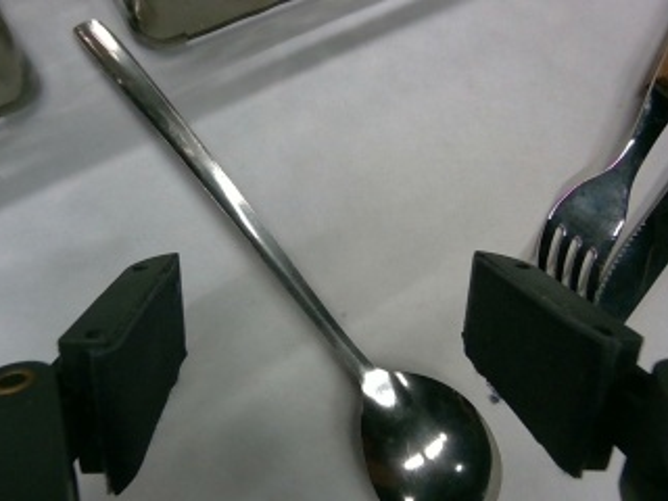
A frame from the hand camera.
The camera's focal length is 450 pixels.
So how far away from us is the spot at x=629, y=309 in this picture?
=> 156 mm
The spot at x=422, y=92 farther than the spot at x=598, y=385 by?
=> 87 mm
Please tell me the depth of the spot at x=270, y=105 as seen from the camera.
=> 140 mm
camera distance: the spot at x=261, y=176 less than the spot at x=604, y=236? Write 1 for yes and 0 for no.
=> 1
